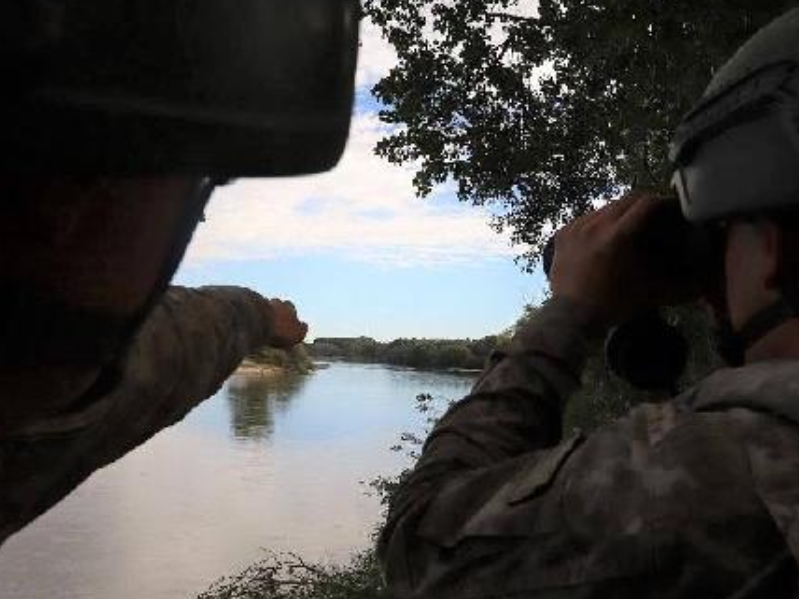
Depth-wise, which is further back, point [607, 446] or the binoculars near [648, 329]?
binoculars near [648, 329]
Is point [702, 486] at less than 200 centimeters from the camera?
yes
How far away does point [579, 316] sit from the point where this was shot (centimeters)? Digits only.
121
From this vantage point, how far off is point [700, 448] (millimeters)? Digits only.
992
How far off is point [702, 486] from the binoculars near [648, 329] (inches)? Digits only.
13
